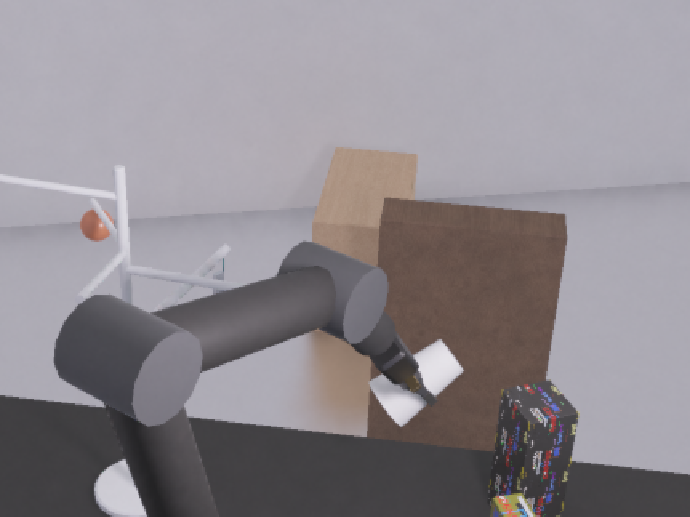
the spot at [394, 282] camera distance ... 2.65 meters.
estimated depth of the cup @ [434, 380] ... 1.50 meters.
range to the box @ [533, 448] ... 1.50 meters.
